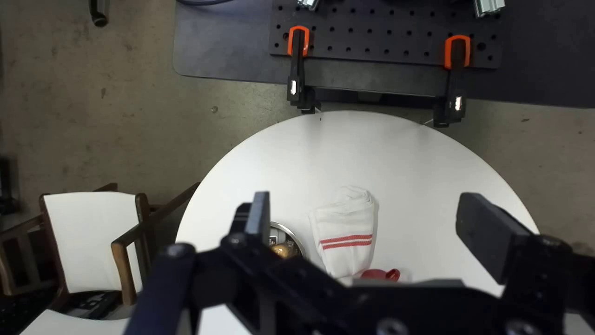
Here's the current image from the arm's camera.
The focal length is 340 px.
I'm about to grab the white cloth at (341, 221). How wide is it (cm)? Around 12 centimetres
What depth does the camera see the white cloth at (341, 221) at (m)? Around 0.68 metres
